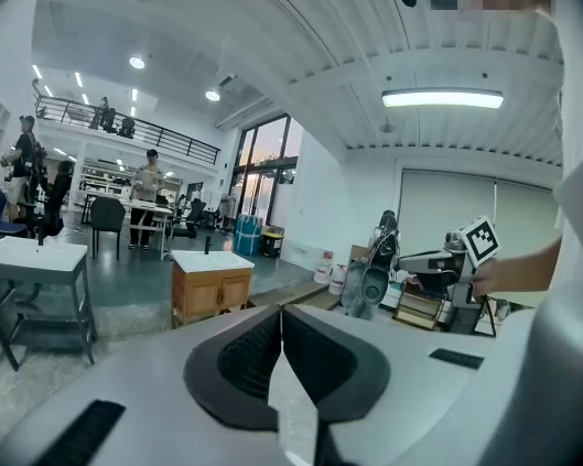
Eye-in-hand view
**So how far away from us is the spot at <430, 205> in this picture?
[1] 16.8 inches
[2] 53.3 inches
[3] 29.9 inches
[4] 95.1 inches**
4

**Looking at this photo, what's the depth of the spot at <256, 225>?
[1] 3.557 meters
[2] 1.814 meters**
1

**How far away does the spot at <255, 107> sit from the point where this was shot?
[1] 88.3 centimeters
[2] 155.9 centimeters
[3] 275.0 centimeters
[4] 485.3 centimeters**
4

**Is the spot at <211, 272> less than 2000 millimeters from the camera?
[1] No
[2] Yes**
2

